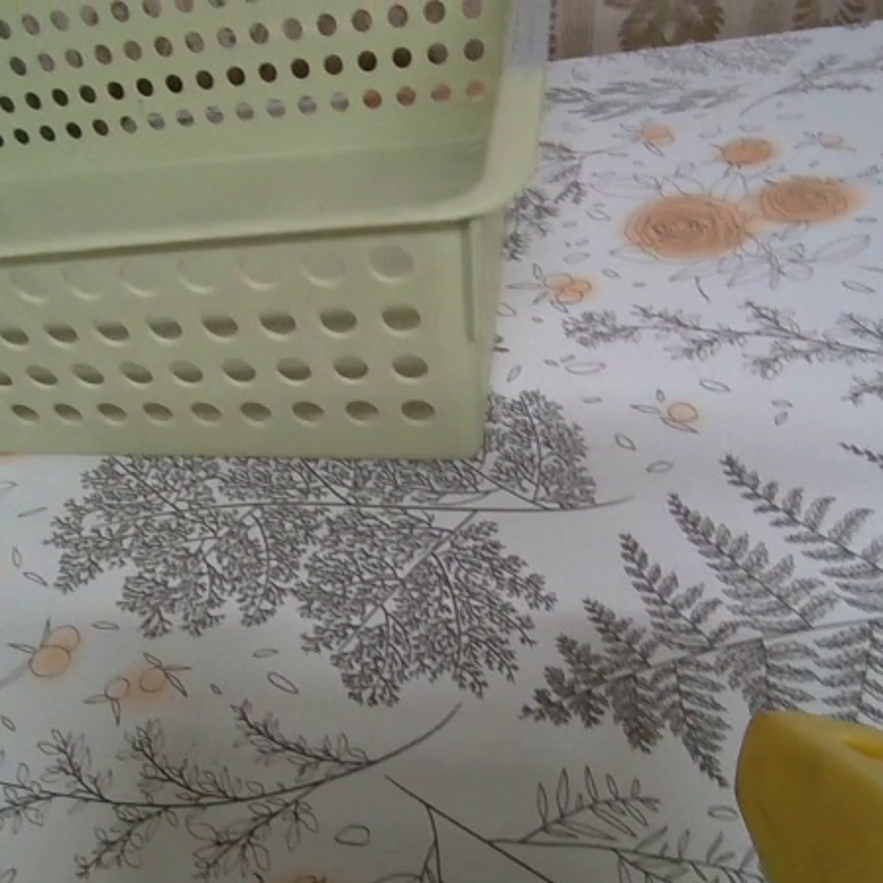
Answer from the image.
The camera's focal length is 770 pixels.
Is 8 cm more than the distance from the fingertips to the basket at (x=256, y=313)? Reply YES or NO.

NO

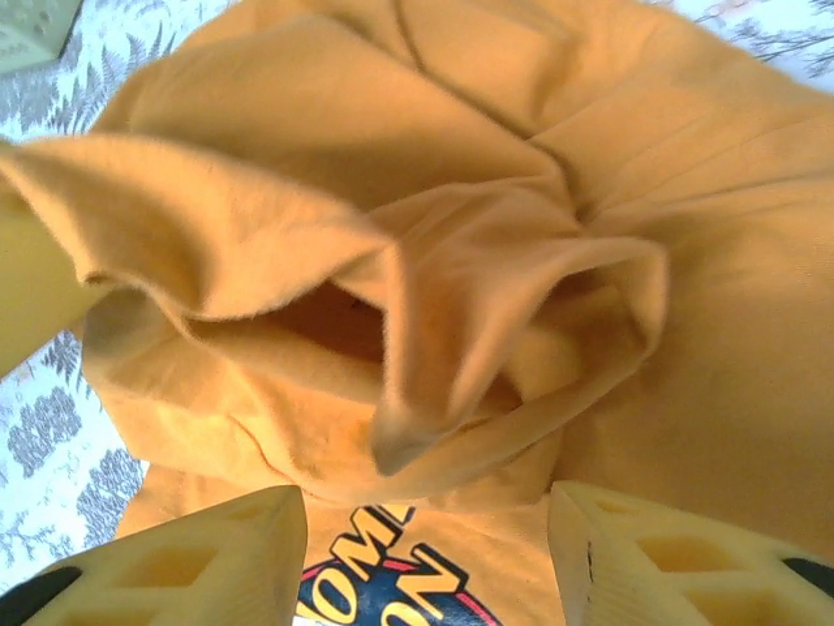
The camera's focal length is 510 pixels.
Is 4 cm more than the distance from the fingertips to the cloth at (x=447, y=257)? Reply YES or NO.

NO

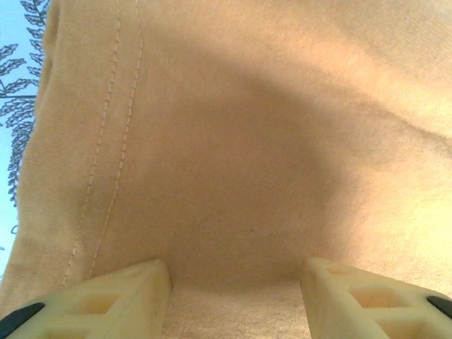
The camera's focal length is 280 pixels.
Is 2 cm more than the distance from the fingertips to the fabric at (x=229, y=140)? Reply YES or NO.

NO

